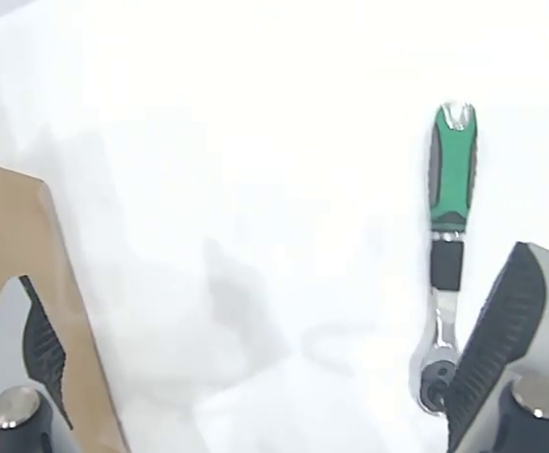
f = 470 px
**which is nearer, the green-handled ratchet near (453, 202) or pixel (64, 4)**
The nearer one is the green-handled ratchet near (453, 202).

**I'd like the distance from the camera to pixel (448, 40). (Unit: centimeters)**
I'd estimate 32.1 cm.

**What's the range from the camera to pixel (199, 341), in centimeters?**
The camera is 34.5 cm from pixel (199, 341).

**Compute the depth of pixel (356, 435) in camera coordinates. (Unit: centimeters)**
31.8 cm from the camera.

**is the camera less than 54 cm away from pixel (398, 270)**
Yes

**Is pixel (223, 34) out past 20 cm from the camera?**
Yes

